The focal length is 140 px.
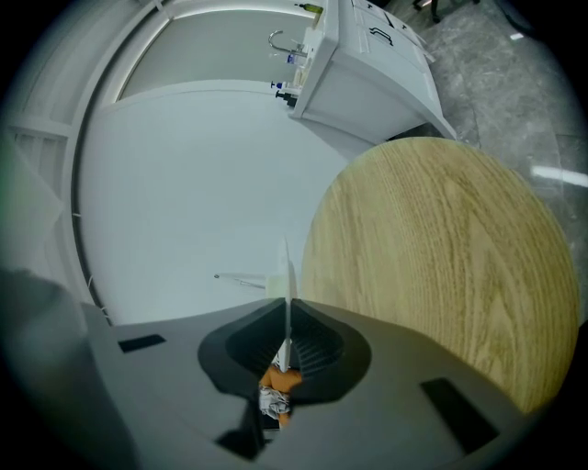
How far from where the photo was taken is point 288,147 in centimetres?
69.3

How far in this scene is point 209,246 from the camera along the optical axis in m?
0.736

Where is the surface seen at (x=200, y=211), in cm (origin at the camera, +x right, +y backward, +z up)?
(-51.4, -68.6, 11.8)

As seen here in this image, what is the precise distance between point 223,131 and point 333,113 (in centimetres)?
59.5

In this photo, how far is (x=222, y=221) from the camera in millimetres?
722

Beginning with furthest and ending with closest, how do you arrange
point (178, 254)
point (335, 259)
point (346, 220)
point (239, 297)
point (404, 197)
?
1. point (239, 297)
2. point (178, 254)
3. point (335, 259)
4. point (346, 220)
5. point (404, 197)

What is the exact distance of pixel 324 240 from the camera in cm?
34.1

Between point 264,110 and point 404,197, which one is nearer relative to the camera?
point 404,197

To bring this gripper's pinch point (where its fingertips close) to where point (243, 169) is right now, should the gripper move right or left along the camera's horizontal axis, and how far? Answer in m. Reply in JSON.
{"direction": "left", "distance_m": 0.259}

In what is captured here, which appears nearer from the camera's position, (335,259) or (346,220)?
(346,220)

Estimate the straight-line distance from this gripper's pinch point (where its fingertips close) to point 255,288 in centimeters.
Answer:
83.7

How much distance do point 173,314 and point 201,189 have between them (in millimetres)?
982

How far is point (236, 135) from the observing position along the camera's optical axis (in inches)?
24.78

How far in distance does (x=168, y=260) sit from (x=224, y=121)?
89.9cm

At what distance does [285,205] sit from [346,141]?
1.819 ft

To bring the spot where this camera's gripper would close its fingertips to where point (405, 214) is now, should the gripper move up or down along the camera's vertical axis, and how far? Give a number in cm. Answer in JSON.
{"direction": "up", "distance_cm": 7.3}

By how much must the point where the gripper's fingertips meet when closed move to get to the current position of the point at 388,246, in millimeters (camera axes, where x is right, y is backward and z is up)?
(120, -39, 37)

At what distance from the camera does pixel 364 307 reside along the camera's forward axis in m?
0.168

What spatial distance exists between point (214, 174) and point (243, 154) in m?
0.188

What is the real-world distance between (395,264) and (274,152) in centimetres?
75.8

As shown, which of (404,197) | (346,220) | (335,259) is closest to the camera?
(404,197)

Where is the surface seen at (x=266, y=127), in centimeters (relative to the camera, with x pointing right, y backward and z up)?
(-14.3, -64.7, 57.9)

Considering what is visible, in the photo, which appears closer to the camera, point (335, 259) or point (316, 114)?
point (335, 259)

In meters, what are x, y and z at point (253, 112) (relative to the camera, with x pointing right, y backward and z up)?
(-0.221, -0.612, 0.669)

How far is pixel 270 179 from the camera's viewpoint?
0.717 meters

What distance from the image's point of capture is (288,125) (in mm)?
662

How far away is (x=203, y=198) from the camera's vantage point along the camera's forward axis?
2.210 ft
